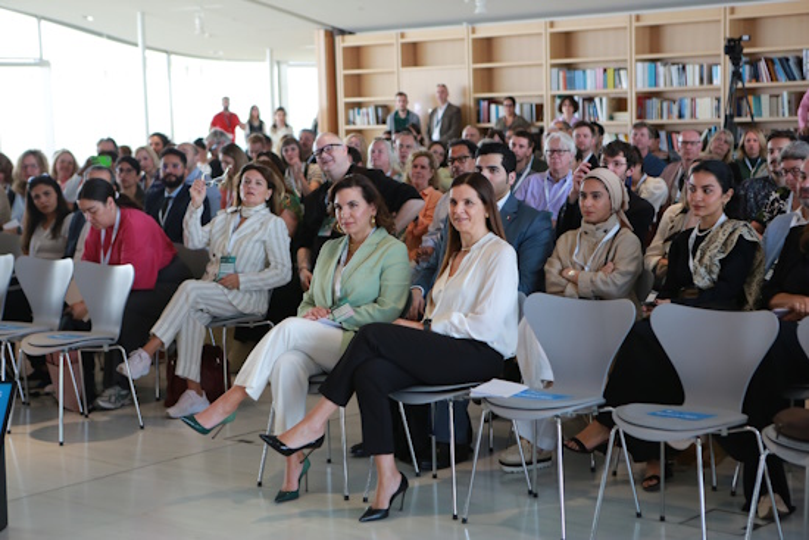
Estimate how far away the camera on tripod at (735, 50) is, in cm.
1018.0
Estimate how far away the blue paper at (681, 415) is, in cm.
375.0
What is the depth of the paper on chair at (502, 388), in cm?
409.4
